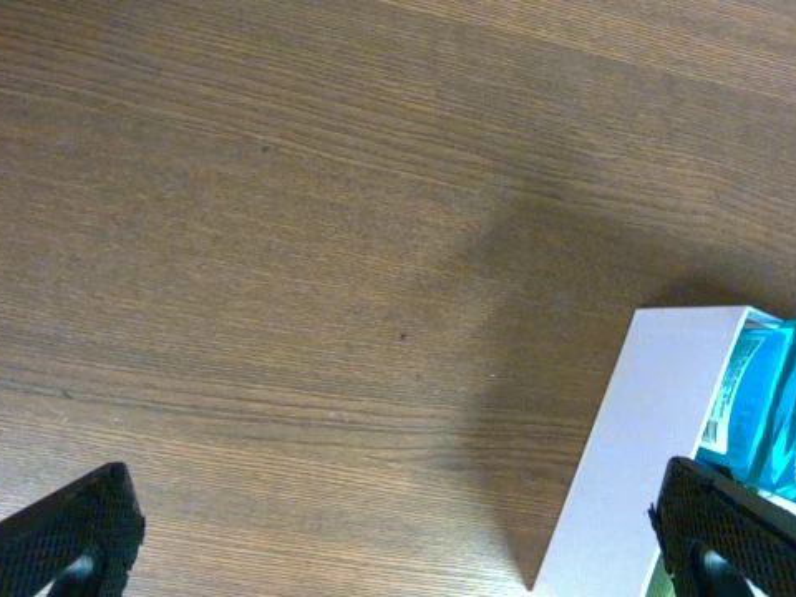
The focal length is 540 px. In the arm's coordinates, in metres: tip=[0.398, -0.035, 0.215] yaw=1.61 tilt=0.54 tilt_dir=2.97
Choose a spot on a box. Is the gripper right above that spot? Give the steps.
Box: at (602, 554)
Going straight down, the gripper lands at: (354, 381)
Offset right in the picture ≈ 0.132 m
Offset up in the picture ≈ -0.088 m
Picture right, in the arm's axes = (cos(yaw), sin(yaw)) = (cos(1.61), sin(1.61)) = (-0.039, 0.999)
Picture up, in the arm's axes = (-sin(yaw), cos(yaw)) = (-0.999, -0.039)
Move = offset right × picture right + offset up × picture up = 0.132 × (-0.039, 0.999) + (-0.088) × (-0.999, -0.039) = (0.083, 0.135) m
Goal = tip + move = (0.398, -0.035) + (0.083, 0.135) = (0.481, 0.100) m
Distance to move = √(0.083² + 0.135²) = 0.158 m
Lined up (within 0.02 m)? 0.158 ≥ 0.02, so no
